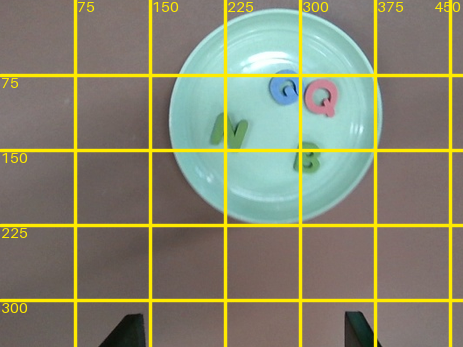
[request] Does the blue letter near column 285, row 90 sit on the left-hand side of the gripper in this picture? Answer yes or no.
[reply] no
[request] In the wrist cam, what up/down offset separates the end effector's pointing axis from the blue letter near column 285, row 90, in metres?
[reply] Relative to where the jaws point in the wrist view, the blue letter near column 285, row 90 is 0.139 m up.
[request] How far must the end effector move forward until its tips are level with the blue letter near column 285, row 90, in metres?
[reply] Counting only the direction the gripper points, the blue letter near column 285, row 90 is ahead of the jaw tips by 0.171 m.
